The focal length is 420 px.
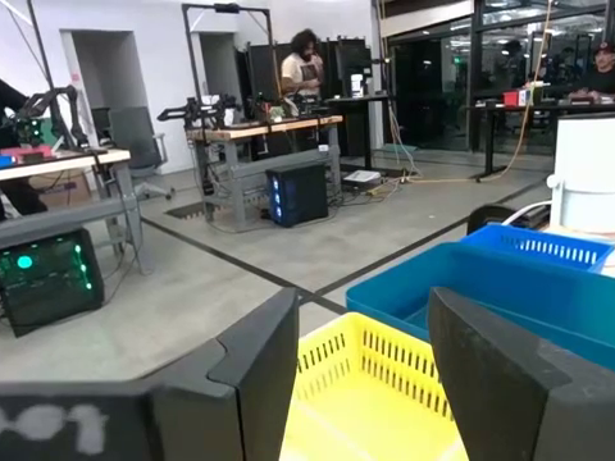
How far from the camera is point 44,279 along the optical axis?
235.3 cm

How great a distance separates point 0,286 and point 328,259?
1.829 meters

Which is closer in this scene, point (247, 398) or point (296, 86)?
point (247, 398)

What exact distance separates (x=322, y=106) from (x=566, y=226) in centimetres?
334.3

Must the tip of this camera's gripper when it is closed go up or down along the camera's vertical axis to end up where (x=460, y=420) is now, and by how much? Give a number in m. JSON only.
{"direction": "down", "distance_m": 0.019}

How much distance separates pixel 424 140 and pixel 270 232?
9.957ft

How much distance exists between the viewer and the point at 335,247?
290.4cm

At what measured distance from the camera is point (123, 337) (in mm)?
2127

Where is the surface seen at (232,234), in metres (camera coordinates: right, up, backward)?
(-0.609, -0.038, -3.445)

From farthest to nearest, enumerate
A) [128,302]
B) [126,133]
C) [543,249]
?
[126,133], [128,302], [543,249]

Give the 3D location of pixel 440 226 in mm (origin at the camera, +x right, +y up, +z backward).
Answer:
(998, 33, -3070)

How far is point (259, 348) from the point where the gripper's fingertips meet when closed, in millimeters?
45

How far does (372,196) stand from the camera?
406.6 centimetres

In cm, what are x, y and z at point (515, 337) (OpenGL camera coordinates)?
(3.8, -1.9, -7.3)

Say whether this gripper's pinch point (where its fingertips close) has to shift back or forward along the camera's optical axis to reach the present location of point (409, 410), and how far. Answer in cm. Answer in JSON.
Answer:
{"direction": "forward", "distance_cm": 20.4}

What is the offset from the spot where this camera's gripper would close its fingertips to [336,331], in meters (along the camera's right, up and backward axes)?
(0.008, -0.062, -0.230)

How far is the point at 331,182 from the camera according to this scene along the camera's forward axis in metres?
3.733

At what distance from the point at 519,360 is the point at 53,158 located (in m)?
2.895

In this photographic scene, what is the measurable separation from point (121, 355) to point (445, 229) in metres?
2.206

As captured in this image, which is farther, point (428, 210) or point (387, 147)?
point (387, 147)

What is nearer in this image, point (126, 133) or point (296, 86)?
point (296, 86)

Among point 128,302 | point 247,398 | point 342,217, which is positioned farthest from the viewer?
point 342,217

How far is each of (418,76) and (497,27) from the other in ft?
3.654

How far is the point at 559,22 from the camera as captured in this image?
12.172 ft

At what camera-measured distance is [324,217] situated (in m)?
3.607

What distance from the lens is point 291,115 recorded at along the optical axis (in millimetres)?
3610

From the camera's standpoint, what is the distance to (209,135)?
3.377 m
